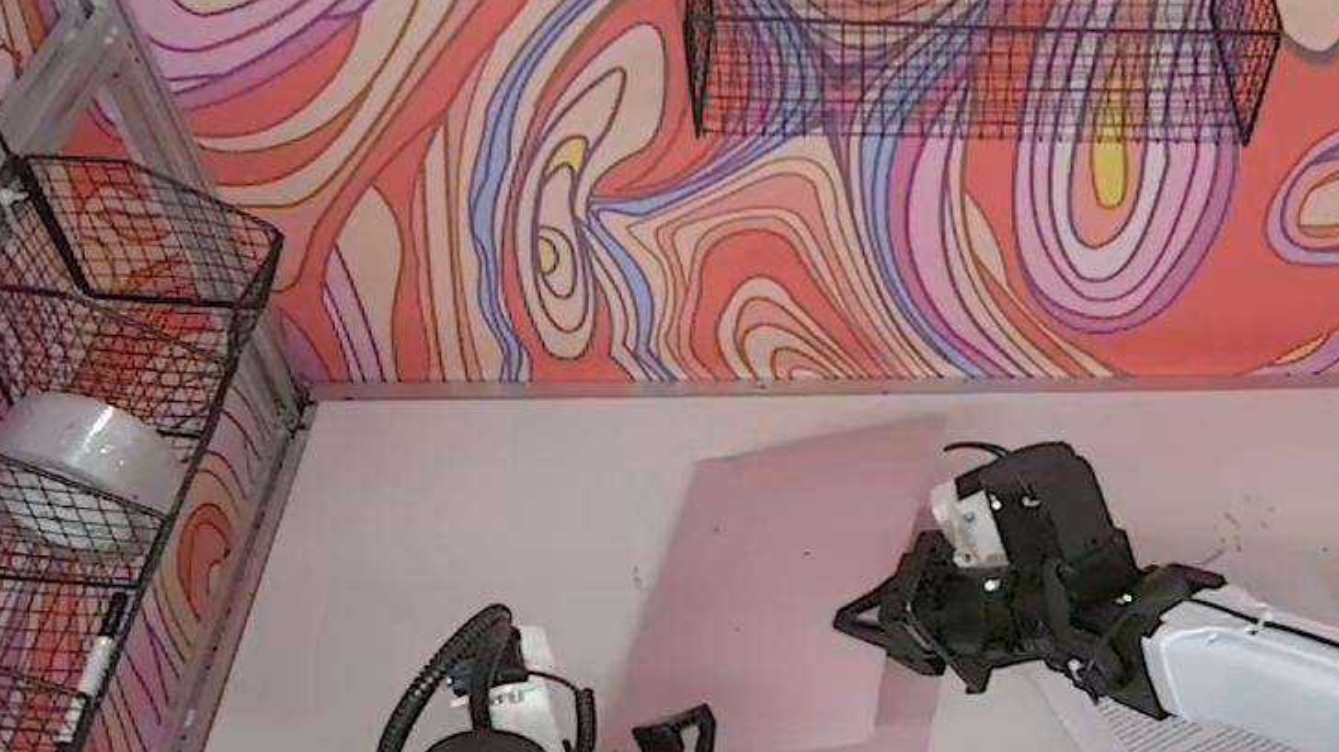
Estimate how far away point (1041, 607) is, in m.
0.772
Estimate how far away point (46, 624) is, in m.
0.766
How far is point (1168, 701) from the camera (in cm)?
71.2
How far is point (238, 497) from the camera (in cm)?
120.3
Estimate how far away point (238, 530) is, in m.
1.189
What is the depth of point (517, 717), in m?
0.694
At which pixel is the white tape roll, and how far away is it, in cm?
(57, 462), 72.0 cm
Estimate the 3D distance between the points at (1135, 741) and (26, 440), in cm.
74.2
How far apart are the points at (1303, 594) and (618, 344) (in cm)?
64.3
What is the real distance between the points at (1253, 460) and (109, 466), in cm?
90.6
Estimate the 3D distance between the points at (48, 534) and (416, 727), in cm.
33.5
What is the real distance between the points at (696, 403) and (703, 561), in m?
0.216
